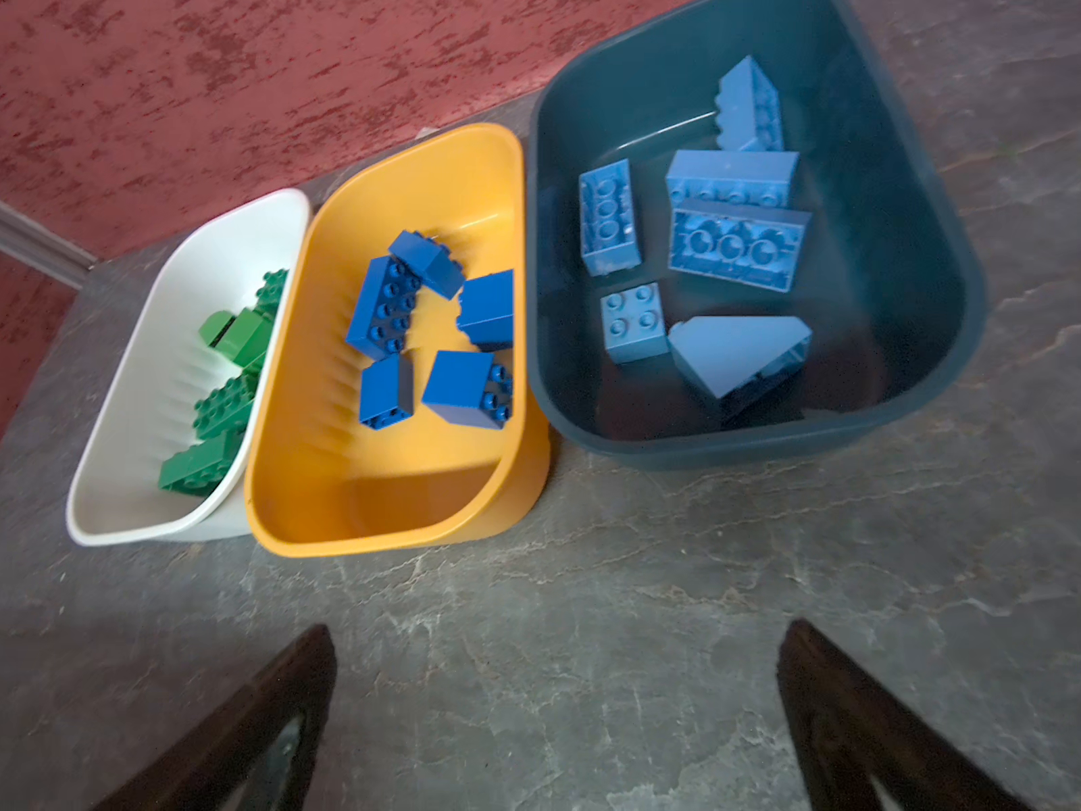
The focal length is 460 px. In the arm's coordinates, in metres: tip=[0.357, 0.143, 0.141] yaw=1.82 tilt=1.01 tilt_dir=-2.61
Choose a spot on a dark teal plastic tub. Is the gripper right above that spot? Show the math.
Dark teal plastic tub: at (889, 291)
Going straight down, the gripper lands at: (662, 651)
Error right in the picture ≈ 0.119 m
Error up in the picture ≈ 0.132 m
Picture right, in the arm's axes = (cos(yaw), sin(yaw)) = (cos(1.82), sin(1.82)) = (-0.247, 0.969)
Picture up, in the arm's axes = (-sin(yaw), cos(yaw)) = (-0.969, -0.247)
Move = error right * picture right + error up * picture up = 0.119 * (-0.247, 0.969) + 0.132 * (-0.969, -0.247) = (-0.157, 0.083) m
New position = tip + move = (0.357, 0.143) + (-0.157, 0.083) = (0.200, 0.226) m
Length of the move = sqrt((-0.157)^2 + 0.083^2) = 0.178 m
Lined up (within 0.02 m)? 0.178 >= 0.02, so no
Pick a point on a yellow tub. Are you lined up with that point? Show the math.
Yellow tub: at (348, 488)
Going straight down, the gripper lands at: (662, 651)
Error right in the picture ≈ -0.184 m
Error up in the picture ≈ 0.086 m
Picture right, in the arm's axes = (cos(yaw), sin(yaw)) = (cos(1.82), sin(1.82)) = (-0.247, 0.969)
Picture up, in the arm's axes = (-sin(yaw), cos(yaw)) = (-0.969, -0.247)
Move = error right * picture right + error up * picture up = -0.184 * (-0.247, 0.969) + 0.086 * (-0.969, -0.247) = (-0.038, -0.200) m
New position = tip + move = (0.357, 0.143) + (-0.038, -0.200) = (0.319, -0.057) m
Length of the move = sqrt((-0.038)^2 + (-0.200)^2) = 0.204 m
Lined up (within 0.02 m)? 0.204 >= 0.02, so no
